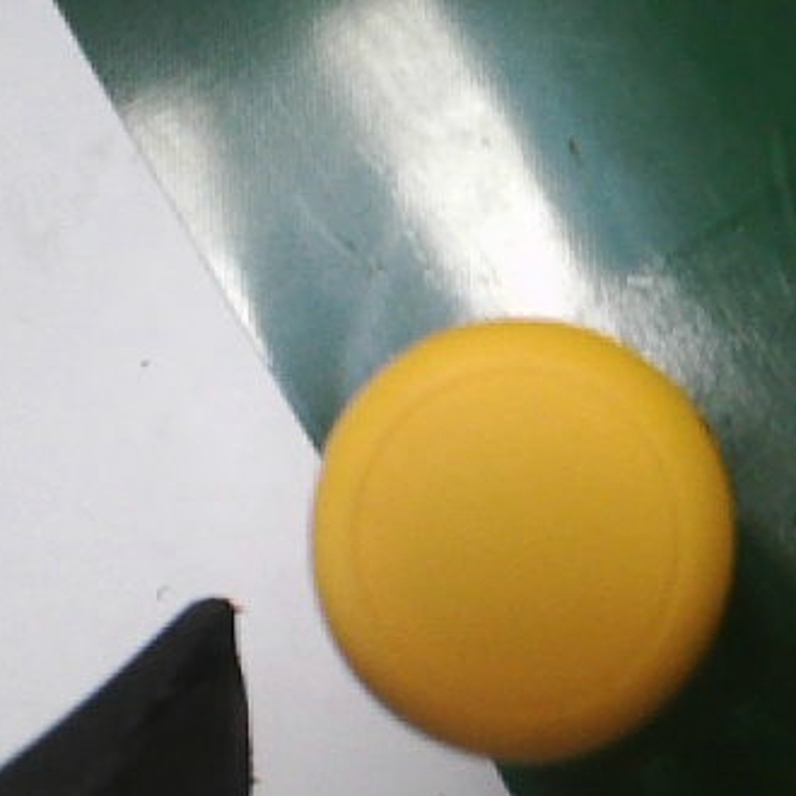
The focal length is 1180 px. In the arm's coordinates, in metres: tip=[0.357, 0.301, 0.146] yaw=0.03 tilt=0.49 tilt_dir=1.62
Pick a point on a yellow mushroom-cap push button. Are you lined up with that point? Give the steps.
Yellow mushroom-cap push button: at (524, 534)
Where the gripper would land: (545, 683)
Offset right in the picture ≈ -0.002 m
Offset up in the picture ≈ 0.014 m
Picture right, in the arm's axes = (cos(yaw), sin(yaw)) = (cos(0.03), sin(0.03)) = (1.000, 0.030)
Picture up, in the arm's axes = (-sin(yaw), cos(yaw)) = (-0.030, 1.000)
Move = offset right × picture right + offset up × picture up = -0.002 × (1.000, 0.030) + 0.014 × (-0.030, 1.000) = (-0.002, 0.014) m
Target = tip + move = (0.357, 0.301) + (-0.002, 0.014) = (0.355, 0.315) m
Length of the move = √((-0.002)² + 0.014²) = 0.014 m
Lined up (within 0.02 m)? 0.014 < 0.02, so yes
